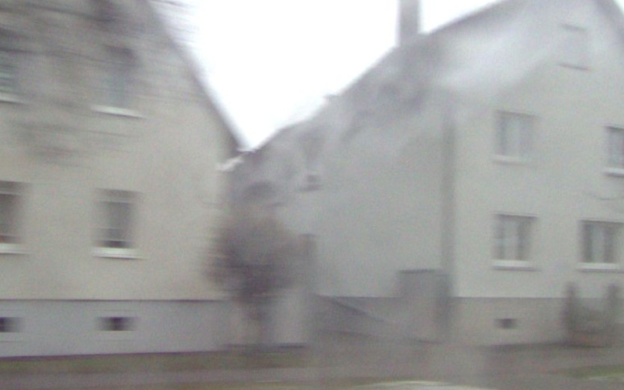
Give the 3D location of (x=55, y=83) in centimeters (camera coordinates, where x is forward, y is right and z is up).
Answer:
(1541, -508, 213)

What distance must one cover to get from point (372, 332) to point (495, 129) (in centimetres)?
680

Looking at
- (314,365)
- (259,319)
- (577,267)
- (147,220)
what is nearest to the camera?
(314,365)

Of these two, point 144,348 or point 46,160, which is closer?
point 144,348

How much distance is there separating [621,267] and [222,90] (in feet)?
44.4

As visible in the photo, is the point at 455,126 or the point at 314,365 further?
the point at 455,126

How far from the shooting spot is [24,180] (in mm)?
14886

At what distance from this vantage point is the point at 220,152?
1760cm

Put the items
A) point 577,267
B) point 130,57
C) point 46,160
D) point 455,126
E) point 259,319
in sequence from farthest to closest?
1. point 577,267
2. point 455,126
3. point 259,319
4. point 46,160
5. point 130,57

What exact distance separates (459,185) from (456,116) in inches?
67.8

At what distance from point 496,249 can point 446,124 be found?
354 centimetres

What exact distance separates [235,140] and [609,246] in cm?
1255

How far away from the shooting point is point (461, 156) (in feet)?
70.0

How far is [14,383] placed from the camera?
805 cm

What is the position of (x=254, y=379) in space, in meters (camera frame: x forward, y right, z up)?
(9.20, -0.68, -2.08)

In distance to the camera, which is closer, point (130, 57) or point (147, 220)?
point (130, 57)

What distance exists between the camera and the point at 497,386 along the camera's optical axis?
9511 mm

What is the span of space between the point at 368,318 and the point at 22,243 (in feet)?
38.2

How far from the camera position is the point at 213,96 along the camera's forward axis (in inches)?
691

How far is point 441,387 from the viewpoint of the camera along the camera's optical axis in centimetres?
899

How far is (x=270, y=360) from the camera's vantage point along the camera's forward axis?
40.7ft

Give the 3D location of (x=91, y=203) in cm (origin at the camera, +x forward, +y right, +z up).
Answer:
(1564, -445, -15)

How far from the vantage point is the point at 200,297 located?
56.0ft
